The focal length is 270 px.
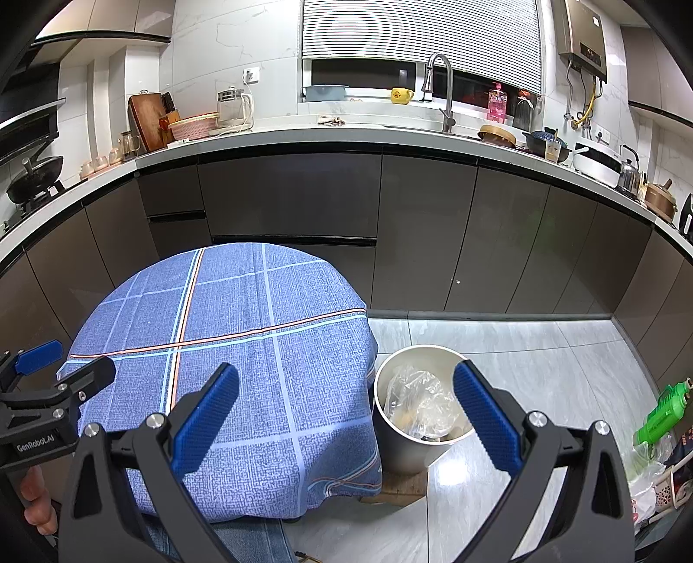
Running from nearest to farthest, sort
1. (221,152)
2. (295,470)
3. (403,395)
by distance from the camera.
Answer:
(295,470)
(403,395)
(221,152)

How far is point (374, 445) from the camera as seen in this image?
0.32m

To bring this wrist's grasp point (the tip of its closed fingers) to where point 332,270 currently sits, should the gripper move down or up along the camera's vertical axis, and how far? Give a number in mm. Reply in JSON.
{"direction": "up", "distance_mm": 70}

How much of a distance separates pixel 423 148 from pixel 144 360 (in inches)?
35.53

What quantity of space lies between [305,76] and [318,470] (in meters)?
1.65

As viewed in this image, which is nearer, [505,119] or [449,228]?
[449,228]

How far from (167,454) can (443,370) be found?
49.6 centimetres

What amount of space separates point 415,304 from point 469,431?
2.757 feet

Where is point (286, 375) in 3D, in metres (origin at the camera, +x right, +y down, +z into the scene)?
(-0.074, 0.105, 0.306)

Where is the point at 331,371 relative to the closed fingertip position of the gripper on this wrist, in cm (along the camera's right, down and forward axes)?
(-2.0, 6.3, 18.0)

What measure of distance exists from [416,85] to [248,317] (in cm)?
147.7

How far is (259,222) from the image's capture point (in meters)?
0.95

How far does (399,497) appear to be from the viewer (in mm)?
468

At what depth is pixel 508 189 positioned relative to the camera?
792 mm

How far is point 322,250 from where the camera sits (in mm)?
1009

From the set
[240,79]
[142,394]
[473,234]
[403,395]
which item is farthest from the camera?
[240,79]

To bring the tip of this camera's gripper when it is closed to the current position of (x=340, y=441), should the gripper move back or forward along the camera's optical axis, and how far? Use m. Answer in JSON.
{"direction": "forward", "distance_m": 0.125}

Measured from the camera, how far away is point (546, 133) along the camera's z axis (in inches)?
35.72

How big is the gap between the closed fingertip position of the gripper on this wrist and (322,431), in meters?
0.16

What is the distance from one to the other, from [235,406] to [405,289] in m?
0.92

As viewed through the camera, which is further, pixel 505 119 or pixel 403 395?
pixel 505 119

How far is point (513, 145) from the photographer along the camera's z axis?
2.969ft

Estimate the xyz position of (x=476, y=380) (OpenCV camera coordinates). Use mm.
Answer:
(50, 36, 90)

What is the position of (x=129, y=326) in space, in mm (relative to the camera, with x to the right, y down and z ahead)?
(-384, 67, 350)

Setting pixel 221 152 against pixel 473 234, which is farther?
pixel 473 234

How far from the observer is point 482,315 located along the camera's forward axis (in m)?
1.16

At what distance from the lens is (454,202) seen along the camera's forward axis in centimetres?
85.1
